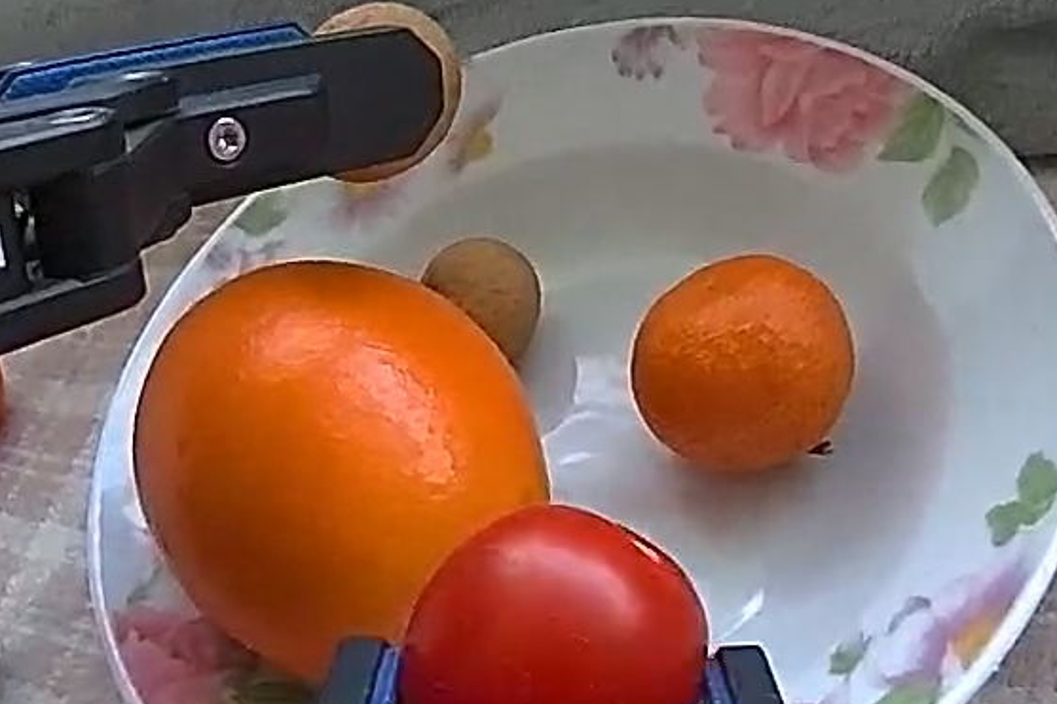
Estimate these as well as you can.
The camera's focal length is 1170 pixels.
If the camera stays put, does the mandarin need to go right or left to end up horizontally centred? Left.
To drag the mandarin across to the red tomato at pixel (555, 659), does it go up or down in the image? Down.
What is the depth of the mandarin relative to the red tomato at pixel (555, 659), as seen from the camera: farther or closer? Farther.
Does the mandarin appear to the left or to the right of the red tomato at pixel (555, 659) in the frame? Right.
Look at the flowered plate at pixel (1054, 304). Is the red tomato at pixel (555, 659) closer to the camera than that, or farther? Closer.
To reach the flowered plate at pixel (1054, 304), which way would the mandarin need to slide across the image, right or left? Right.
Is the width of the mandarin small enough for fingers that open to 2 centimeters? Answer yes or no. No.
